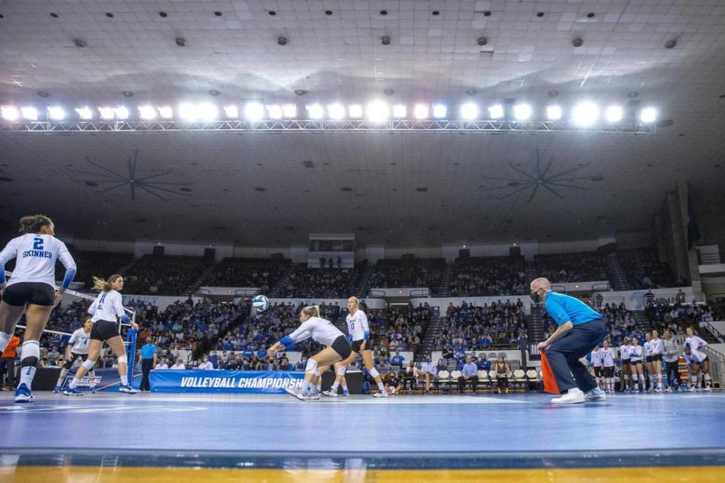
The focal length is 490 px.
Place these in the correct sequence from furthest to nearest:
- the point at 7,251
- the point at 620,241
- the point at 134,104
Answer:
1. the point at 620,241
2. the point at 134,104
3. the point at 7,251

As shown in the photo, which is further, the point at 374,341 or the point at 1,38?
the point at 374,341

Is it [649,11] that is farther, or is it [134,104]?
[134,104]

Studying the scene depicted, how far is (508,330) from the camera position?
932 inches

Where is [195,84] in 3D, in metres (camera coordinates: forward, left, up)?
(15.58, 5.28, 4.95)

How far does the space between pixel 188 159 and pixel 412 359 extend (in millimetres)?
12969

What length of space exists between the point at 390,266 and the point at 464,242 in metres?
5.67

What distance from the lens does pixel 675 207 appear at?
25.2 m

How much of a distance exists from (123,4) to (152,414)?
12037 millimetres

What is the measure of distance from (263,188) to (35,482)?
24.2 m

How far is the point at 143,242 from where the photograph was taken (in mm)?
36469

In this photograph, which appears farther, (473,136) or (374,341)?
(374,341)

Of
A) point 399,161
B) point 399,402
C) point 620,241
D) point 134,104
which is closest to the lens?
point 399,402

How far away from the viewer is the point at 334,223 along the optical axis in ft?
102

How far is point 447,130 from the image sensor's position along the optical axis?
50.9ft

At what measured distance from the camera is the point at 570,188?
2442 cm

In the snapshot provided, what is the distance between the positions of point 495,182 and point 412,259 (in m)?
14.1

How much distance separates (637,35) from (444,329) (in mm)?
15524

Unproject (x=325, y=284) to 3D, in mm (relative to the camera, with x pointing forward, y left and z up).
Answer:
(32719, 2479, -2879)

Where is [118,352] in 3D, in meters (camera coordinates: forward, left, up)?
(7.22, 3.57, -1.62)

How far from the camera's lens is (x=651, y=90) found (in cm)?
1563

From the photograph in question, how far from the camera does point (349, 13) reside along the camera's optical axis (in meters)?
12.2

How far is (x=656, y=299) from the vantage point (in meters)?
26.3
